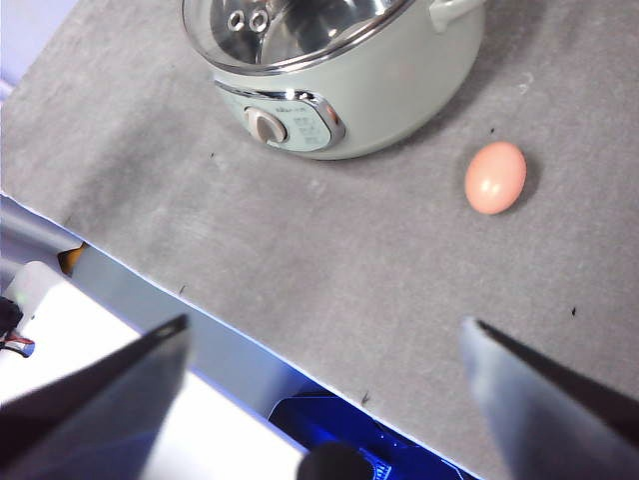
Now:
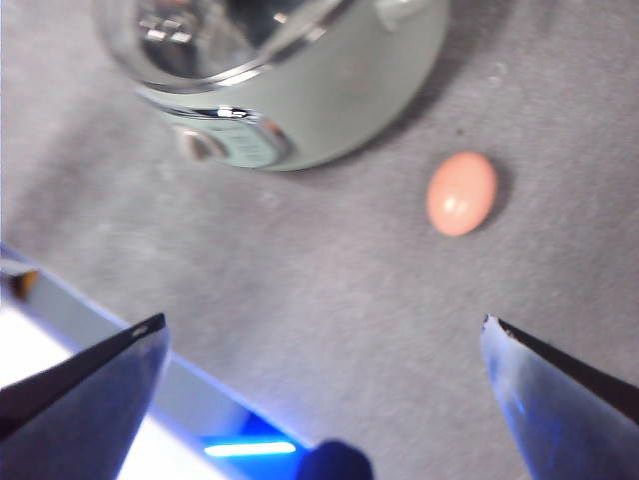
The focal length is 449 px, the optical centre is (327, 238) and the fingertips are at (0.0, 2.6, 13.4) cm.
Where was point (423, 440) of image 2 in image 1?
[459, 392]
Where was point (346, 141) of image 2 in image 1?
[392, 131]
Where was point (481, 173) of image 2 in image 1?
[513, 159]
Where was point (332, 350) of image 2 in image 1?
[373, 316]
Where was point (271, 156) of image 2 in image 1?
[326, 139]
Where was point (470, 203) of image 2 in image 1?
[503, 186]
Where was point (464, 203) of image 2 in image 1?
[497, 186]
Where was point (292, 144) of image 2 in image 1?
[345, 129]
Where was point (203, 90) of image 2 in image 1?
[272, 74]
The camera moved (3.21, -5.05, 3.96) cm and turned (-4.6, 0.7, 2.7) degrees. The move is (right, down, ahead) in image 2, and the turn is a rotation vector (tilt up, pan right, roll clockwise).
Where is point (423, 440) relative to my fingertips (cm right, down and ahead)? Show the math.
In image 1: (459, 392)
Lens distortion: small
Corrected for the turn = (459, 392) rotated by (4.6, -0.7, -2.7) degrees = (456, 346)
Shift in y = 346 - 440 = -94 px
Pixels from centre = 346 - 238 = 108 px
Depth = (focal length * move down - pixels from centre * move ahead) / shift = (449 * (-5.05) - 108 * 3.96) / (-94) = (-2267.45 - 427.68) / (-94) = -2695.13 / (-94) = 28.7 cm
Right of the camera = (x - centre x) * depth / focal length = (423 - 327) * 28.7 / 449 = 6.1 cm
Down from the camera = (y - centre y) * depth / focal length = (440 - 238) * 28.7 / 449 = 12.9 cm
From the fingertips = (right, down, depth) - fingertips = (6.1, 12.9, 28.7) - (0.0, 2.6, 13.4) = (6.1, 10.3, 15.3) cm
If I closed now, would that point be between the fingertips? no
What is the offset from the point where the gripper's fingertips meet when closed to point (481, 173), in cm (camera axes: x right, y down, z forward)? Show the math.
In image 1: (513, 159)
Lens distortion: small
Corrected for the turn = (513, 159) rotated by (4.6, -0.7, -2.7) degrees = (505, 113)
Shift in y = 113 - 173 = -60 px
Pixels from centre = 113 - 238 = -125 px
Depth = (focal length * move down - pixels from centre * move ahead) / shift = (449 * (-5.05) - (-125) * 3.96) / (-60) = (-2267.45 - (-495)) / (-60) = -1772.45 / (-60) = 29.5 cm
Right of the camera = (x - centre x) * depth / focal length = (481 - 327) * 29.5 / 449 = 10.1 cm
Down from the camera = (y - centre y) * depth / focal length = (173 - 238) * 29.5 / 449 = -4.3 cm
From the fingertips = (right, down, depth) - fingertips = (10.1, -4.3, 29.5) - (0.0, 2.6, 13.4) = (10.1, -6.9, 16.1) cm
If I closed now, would that point be between the fingertips? no
